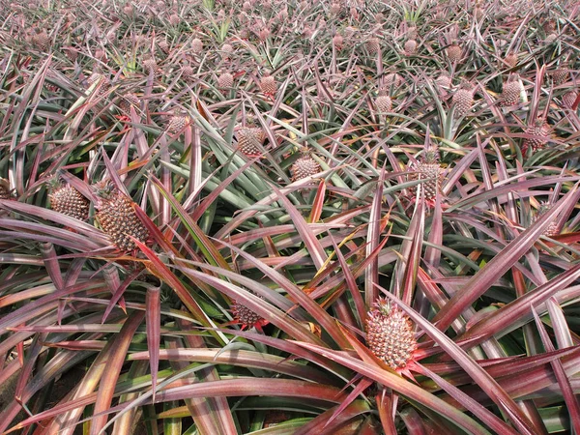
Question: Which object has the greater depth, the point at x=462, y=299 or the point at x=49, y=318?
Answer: The point at x=49, y=318

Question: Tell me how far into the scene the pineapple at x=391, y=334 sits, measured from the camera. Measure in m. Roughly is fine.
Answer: ~0.83 m

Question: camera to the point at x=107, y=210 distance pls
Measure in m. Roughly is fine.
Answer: ~0.98 m

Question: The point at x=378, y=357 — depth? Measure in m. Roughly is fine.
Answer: ~0.84 m

